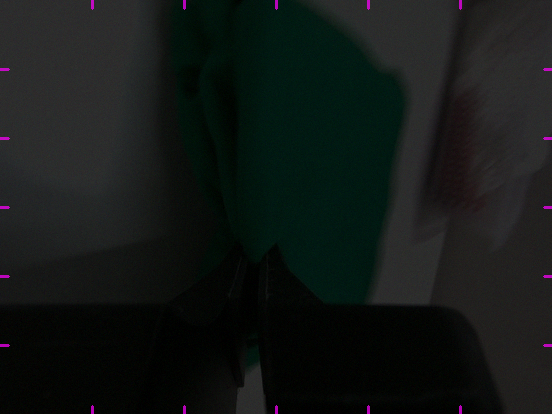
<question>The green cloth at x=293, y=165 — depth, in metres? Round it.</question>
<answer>0.20</answer>
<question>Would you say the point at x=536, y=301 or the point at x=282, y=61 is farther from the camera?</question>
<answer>point at x=536, y=301</answer>
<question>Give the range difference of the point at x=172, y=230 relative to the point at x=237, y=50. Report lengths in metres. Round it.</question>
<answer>0.03</answer>
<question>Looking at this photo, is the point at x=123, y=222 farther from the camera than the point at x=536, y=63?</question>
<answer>no</answer>
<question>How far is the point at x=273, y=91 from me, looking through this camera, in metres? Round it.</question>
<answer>0.17</answer>
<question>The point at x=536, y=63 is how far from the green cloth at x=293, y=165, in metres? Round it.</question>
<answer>0.35</answer>
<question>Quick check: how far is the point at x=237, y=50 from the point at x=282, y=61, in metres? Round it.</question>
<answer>0.03</answer>
